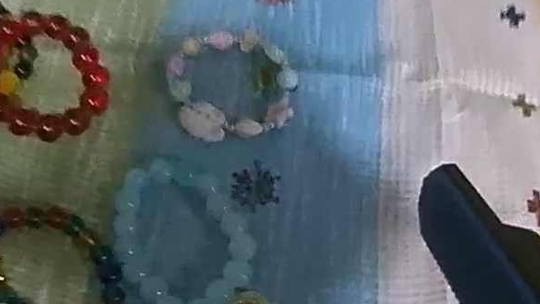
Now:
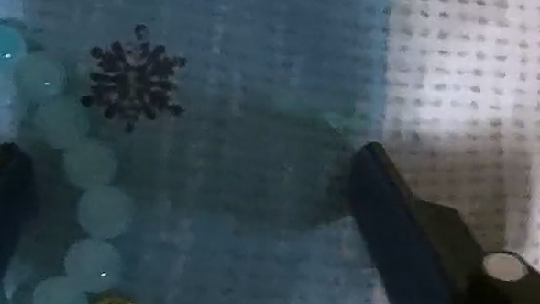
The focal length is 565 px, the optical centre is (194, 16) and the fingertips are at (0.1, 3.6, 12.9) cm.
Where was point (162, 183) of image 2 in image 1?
[271, 234]
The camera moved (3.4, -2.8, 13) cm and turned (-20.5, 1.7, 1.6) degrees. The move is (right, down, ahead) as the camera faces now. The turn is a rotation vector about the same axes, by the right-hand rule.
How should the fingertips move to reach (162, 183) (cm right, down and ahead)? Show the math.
In image 1: (271, 234)
Lens distortion: too large to triangulate
Estimated depth: about 11.4 cm
Right of the camera = (x - centre x) * depth / focal length = (162 - 194) * 11.4 / 565 = -0.6 cm
Down from the camera = (y - centre y) * depth / focal length = (183 - 16) * 11.4 / 565 = 3.4 cm
From the fingertips = (right, down, depth) - fingertips = (-0.6, 3.4, 11.4) - (0.1, 3.6, 12.9) = (-0.7, -0.2, -1.5) cm
Between the fingers? yes
